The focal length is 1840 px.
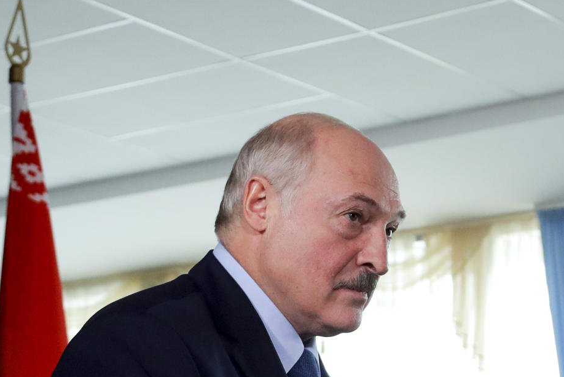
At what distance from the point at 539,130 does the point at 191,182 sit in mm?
2252

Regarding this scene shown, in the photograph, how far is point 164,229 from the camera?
12516 millimetres

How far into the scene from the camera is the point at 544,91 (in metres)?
8.78

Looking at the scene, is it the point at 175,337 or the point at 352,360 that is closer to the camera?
the point at 175,337

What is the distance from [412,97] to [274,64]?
110 centimetres

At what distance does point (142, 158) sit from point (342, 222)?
309 inches

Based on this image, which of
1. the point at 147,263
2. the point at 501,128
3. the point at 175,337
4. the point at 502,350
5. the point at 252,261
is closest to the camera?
the point at 175,337

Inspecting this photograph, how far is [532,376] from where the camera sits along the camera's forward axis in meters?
11.7

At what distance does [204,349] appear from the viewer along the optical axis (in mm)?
2168

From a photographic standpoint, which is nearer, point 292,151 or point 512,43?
point 292,151

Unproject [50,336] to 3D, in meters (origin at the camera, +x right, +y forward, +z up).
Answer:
(-0.61, 4.88, -0.39)

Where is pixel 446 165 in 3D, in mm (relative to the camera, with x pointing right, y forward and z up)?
(904, 10107, 125)

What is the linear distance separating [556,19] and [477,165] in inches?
116

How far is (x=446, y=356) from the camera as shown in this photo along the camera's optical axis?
40.9 feet

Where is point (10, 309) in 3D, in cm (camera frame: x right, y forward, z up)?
(-71, 483, -32)

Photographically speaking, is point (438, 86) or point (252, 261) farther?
point (438, 86)

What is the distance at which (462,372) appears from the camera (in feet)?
40.3

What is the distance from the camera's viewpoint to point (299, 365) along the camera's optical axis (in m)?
2.47

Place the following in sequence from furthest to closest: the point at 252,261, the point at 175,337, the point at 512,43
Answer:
the point at 512,43 > the point at 252,261 > the point at 175,337

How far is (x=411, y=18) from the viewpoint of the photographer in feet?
23.3

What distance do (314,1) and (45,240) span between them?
2.04 metres

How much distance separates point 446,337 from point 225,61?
521 centimetres

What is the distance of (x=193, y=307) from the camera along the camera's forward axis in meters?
2.32
